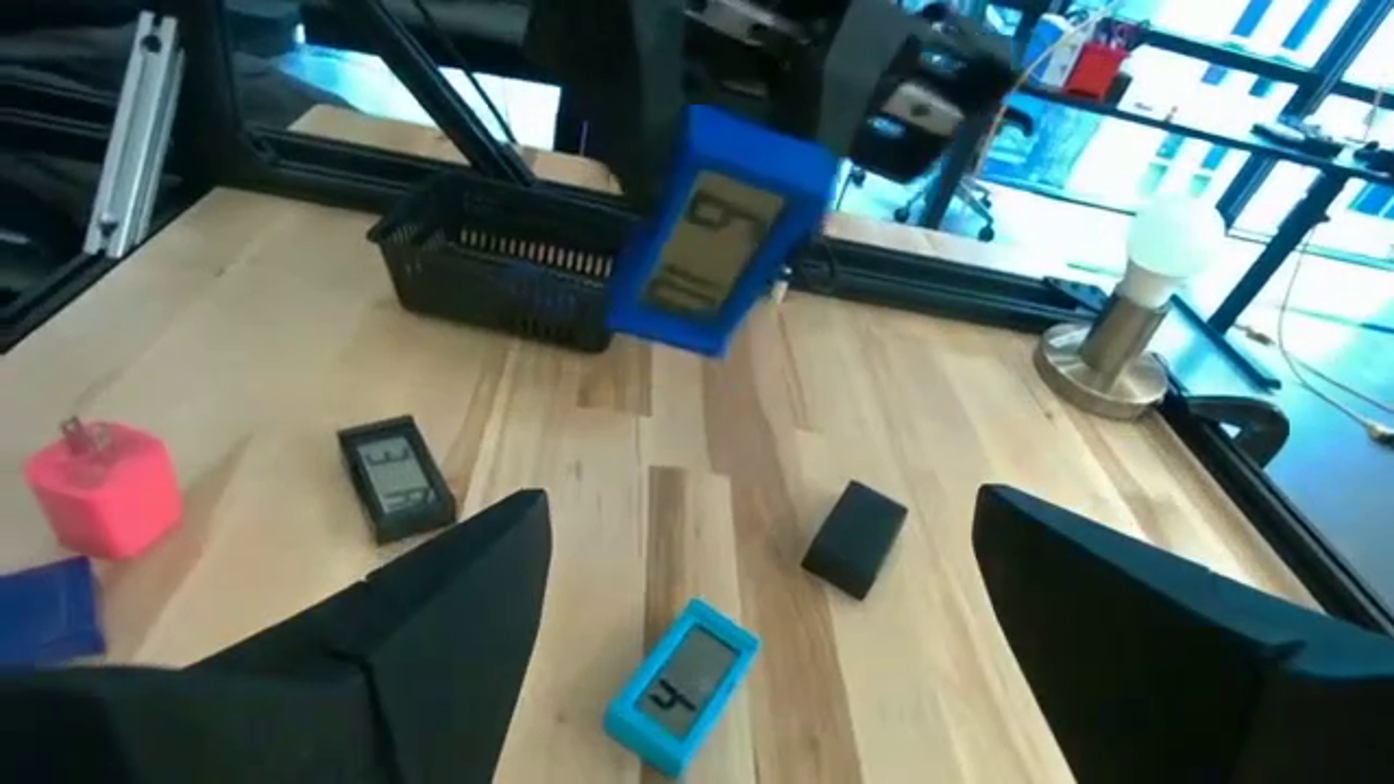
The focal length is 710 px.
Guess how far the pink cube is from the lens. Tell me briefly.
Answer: Maybe 25.4 cm.
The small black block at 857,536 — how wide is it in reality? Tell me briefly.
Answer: The small black block at 857,536: about 3.5 cm.
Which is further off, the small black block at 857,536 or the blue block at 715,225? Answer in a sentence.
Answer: It would be the small black block.
